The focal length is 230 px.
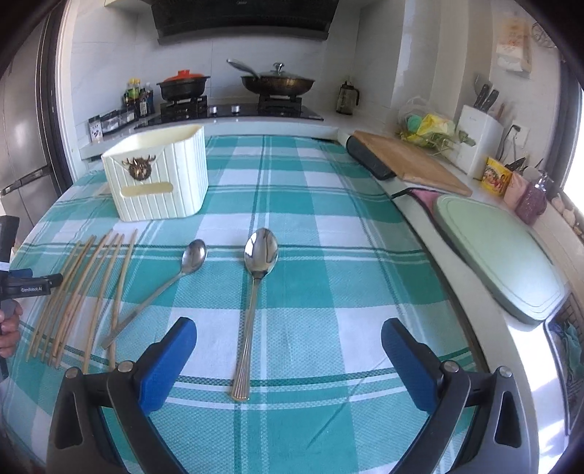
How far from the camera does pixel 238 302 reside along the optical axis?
234 millimetres

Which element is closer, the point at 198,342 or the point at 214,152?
the point at 198,342

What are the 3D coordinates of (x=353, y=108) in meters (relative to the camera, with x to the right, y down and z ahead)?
(0.347, -0.764, 0.982)

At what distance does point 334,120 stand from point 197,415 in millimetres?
967

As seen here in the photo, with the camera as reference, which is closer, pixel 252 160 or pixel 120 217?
pixel 120 217

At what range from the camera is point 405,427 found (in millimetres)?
138

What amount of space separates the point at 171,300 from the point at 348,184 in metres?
0.404

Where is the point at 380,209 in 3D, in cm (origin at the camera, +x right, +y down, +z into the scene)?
(17.7, -8.2, 39.8)

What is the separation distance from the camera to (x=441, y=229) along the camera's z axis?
0.261 meters

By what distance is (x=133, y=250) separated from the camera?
0.270m

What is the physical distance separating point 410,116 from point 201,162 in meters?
0.744

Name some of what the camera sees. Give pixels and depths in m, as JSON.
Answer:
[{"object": "smaller spoon", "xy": [194, 256], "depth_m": 0.250}, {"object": "larger spoon", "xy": [256, 292], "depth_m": 0.242}]

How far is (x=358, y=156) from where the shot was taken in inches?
20.68

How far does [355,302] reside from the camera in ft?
0.797

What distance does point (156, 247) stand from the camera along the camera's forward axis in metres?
0.279

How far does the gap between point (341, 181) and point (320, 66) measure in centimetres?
98.5

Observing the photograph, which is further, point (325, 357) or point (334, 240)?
point (334, 240)

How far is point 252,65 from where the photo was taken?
34.85 inches
